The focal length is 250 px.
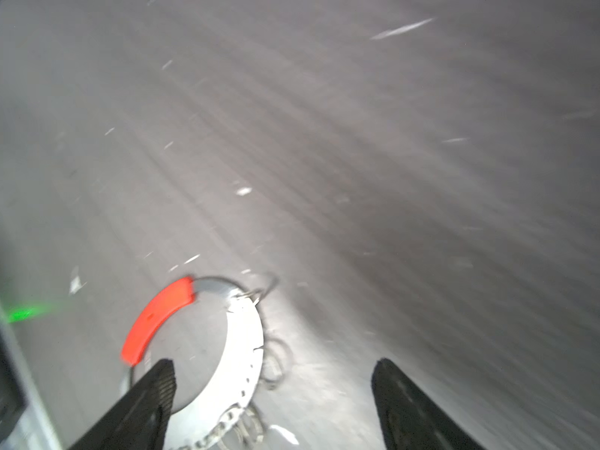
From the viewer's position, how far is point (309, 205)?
0.148 meters

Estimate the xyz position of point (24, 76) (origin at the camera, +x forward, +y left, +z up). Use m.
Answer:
(0.240, 0.292, 0.149)

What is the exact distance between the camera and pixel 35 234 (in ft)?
0.724

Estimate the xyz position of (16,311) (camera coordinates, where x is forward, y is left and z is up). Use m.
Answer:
(0.222, 0.283, -0.081)

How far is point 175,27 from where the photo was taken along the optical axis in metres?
0.184

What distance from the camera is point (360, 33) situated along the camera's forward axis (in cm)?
14.5

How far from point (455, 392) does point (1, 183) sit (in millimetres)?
430

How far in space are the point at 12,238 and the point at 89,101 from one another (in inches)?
6.37

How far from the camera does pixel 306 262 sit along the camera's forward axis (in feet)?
0.480

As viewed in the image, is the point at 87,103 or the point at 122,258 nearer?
the point at 122,258

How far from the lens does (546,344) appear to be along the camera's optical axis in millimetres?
117

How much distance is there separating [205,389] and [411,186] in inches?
6.69

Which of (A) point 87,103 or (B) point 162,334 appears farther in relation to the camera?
(A) point 87,103

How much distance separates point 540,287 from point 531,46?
0.099m

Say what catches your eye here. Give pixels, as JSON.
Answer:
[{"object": "keyring", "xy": [245, 351]}]

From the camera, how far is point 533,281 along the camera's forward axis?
0.119 meters

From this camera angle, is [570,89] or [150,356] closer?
[570,89]

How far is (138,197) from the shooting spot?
18.5 cm
